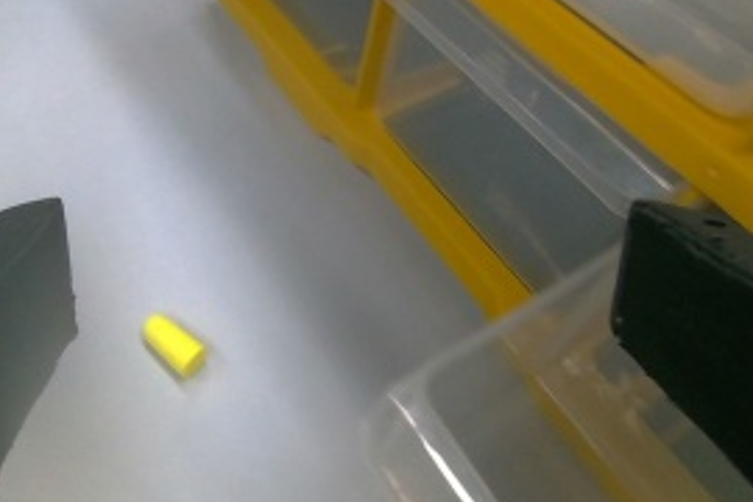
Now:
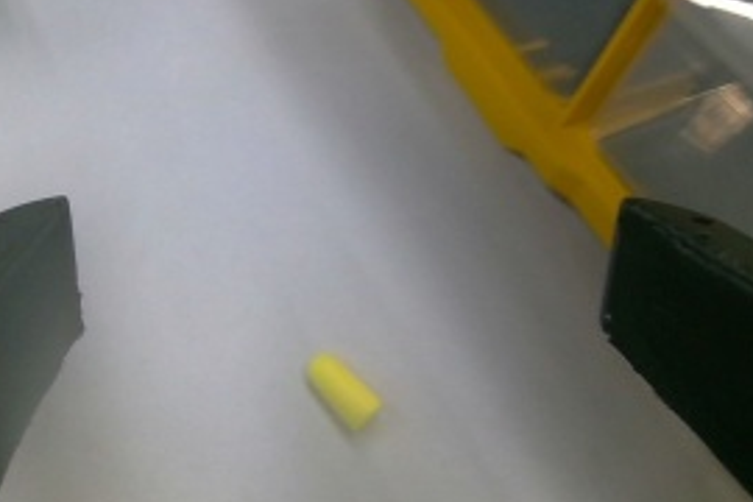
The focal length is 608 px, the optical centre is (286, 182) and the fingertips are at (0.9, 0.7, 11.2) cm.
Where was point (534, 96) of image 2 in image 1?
[332, 89]
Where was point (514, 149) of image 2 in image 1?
[323, 134]
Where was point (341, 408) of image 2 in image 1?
[171, 357]
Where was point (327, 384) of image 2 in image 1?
[159, 339]
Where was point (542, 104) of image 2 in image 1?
[339, 95]
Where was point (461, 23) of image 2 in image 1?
[275, 36]
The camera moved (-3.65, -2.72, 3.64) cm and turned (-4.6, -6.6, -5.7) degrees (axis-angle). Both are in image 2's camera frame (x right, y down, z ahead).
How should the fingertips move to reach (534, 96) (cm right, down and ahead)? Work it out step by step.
Same point in image 1: (332, 89)
Lens distortion: small
Corrected for the turn = (332, 89) rotated by (4.6, 6.6, 5.7) degrees = (416, 45)
Parallax in x = 416 − 534 = -118 px
Pixels from centre = 416 − 286 = 130 px
Depth = (focal length × move right − pixels from centre × move ahead) ÷ parallax = (608 × (-3.65) − 130 × 3.64) ÷ (-118) = (-2219.2 − 473.2) ÷ (-118) = -2692.4 ÷ (-118) = 22.8 cm
Right of the camera = (x − centre x) × depth ÷ focal length = (534 − 286) × 22.8 ÷ 608 = 9.3 cm
Down from the camera = (y − centre y) × depth ÷ focal length = (96 − 182) × 22.8 ÷ 608 = -3.2 cm
Offset = (right, down, depth) − fingertips = (9.3, -3.2, 22.8) − (0.9, 0.7, 11.2) = (8.4, -3.9, 11.6) cm
Would the fingertips close on that exact spot? no
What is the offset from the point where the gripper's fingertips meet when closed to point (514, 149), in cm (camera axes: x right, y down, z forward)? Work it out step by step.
Same point in image 1: (323, 134)
Lens distortion: small
Corrected for the turn = (323, 134) rotated by (4.6, 6.6, 5.7) degrees = (402, 91)
Parallax in x = 402 − 514 = -112 px
Pixels from centre = 402 − 286 = 116 px
Depth = (focal length × move right − pixels from centre × move ahead) ÷ parallax = (608 × (-3.65) − 116 × 3.64) ÷ (-112) = (-2219.2 − 422.24) ÷ (-112) = -2641.44 ÷ (-112) = 23.6 cm
Right of the camera = (x − centre x) × depth ÷ focal length = (514 − 286) × 23.6 ÷ 608 = 8.8 cm
Down from the camera = (y − centre y) × depth ÷ focal length = (149 − 182) × 23.6 ÷ 608 = -1.3 cm
Offset = (right, down, depth) − fingertips = (8.8, -1.3, 23.6) − (0.9, 0.7, 11.2) = (7.9, -2.0, 12.4) cm
Would the fingertips close on that exact spot? no
